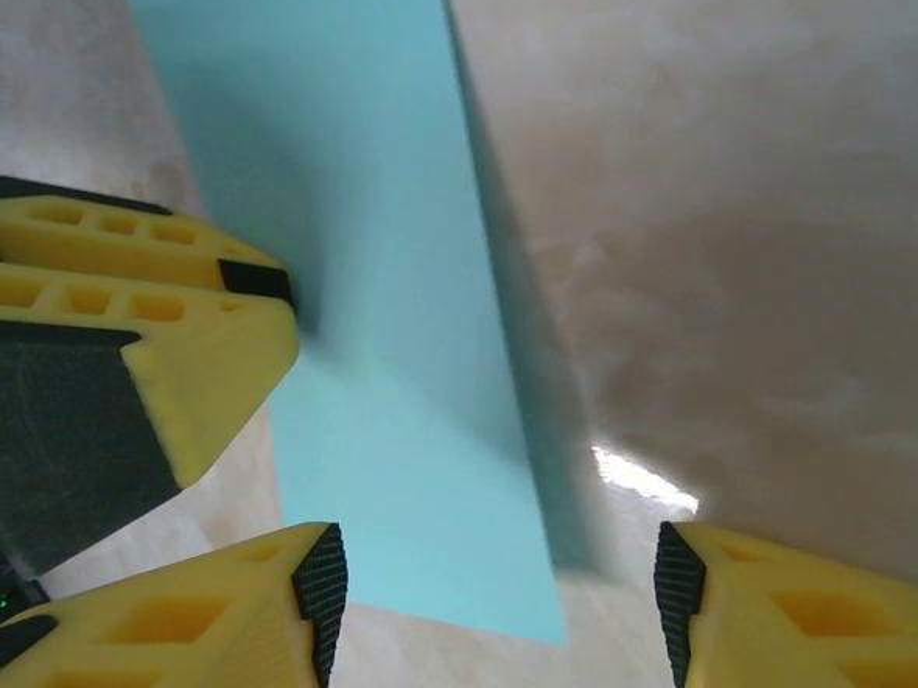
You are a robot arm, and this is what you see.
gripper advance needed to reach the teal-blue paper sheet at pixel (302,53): 0.083 meters
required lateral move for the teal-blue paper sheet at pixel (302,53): left
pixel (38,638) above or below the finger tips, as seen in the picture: below
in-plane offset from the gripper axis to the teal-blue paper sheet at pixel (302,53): 0.045 meters to the left, then 0.067 meters up
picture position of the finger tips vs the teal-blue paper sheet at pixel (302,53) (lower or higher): lower
